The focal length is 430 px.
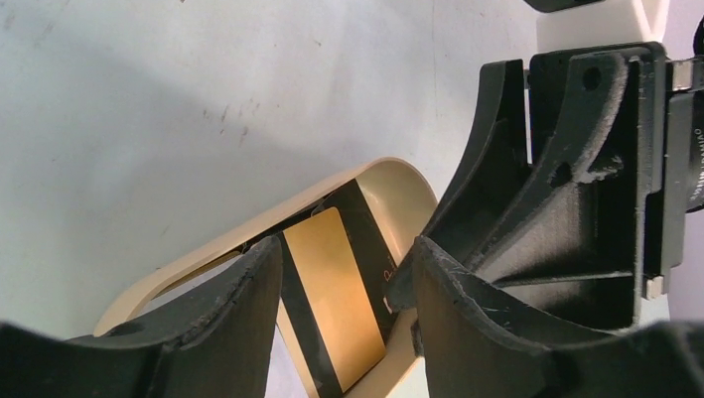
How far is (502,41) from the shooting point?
0.454 metres

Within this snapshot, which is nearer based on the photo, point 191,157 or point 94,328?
point 94,328

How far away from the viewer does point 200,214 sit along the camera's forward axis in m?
0.198

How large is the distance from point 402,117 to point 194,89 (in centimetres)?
15.7

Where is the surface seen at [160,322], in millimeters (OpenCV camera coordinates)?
(-35, 22, 77)

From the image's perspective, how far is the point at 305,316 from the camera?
197 mm

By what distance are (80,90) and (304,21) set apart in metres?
0.139

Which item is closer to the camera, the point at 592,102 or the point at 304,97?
the point at 592,102

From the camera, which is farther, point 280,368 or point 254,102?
point 254,102

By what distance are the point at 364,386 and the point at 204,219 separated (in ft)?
0.366

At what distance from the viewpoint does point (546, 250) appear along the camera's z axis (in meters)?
0.155

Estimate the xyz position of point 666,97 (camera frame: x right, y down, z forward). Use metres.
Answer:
(0.103, -0.033, 0.138)

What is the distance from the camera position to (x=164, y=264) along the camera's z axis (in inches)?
7.22

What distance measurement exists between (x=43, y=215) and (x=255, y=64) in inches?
5.02

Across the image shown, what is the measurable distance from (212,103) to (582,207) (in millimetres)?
172

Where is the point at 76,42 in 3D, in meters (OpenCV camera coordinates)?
(-0.114, -0.065, 0.175)

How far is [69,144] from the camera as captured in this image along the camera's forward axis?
0.547 ft

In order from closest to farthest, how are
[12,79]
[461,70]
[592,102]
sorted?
[592,102], [12,79], [461,70]

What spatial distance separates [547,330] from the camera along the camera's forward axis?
69 mm

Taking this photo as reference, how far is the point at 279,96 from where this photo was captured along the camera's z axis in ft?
0.792

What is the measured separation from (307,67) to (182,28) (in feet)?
0.250

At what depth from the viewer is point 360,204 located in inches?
9.45

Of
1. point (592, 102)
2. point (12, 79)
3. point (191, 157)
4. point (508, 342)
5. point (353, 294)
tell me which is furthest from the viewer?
point (353, 294)
